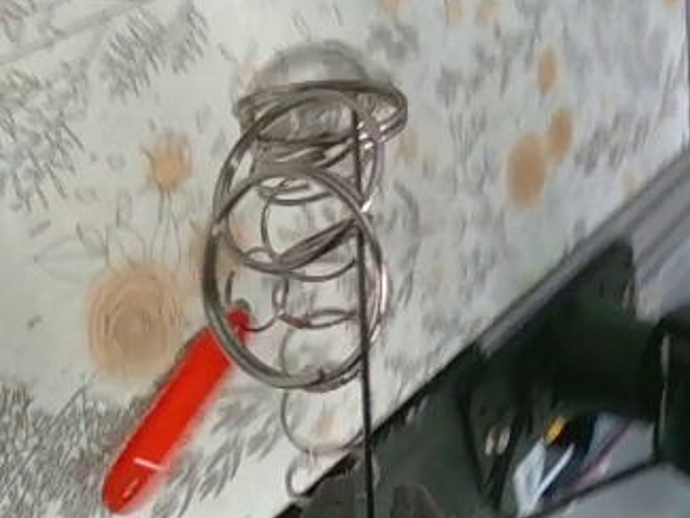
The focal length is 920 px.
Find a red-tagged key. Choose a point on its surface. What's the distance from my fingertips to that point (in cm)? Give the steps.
Where the fingertips would meet: at (381, 490), depth ≈ 14.9 cm
Red-tagged key: at (200, 370), depth ≈ 33.2 cm
Forward = object depth - fingertip depth = 33.2 - 14.9 = 18.3 cm
Right of the fingertips ≈ -6.9 cm
Down from the fingertips ≈ -2.0 cm
Total distance = sqrt(forward^2 + right^2 + down^2) = sqrt(18.3^2 + (-6.9)^2 + (-2.0)^2) = 19.7 cm
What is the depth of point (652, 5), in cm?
58.4
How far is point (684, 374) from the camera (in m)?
0.459
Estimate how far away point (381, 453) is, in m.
0.431
